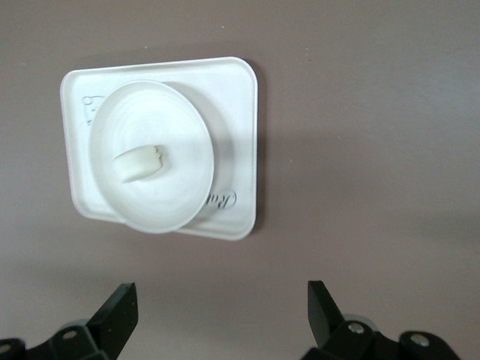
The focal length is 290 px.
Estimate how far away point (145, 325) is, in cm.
46.9
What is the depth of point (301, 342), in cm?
37.6
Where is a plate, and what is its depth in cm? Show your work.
Location: (145, 112)
Edge pixels: (151, 81), (151, 232)
Apparent span = 232 − 81 = 151 px
True span ≈ 20.2 cm
Distance = focal length × true span ÷ apparent span = 290 × 20.2 ÷ 151 = 38.8 cm
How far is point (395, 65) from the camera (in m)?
0.284
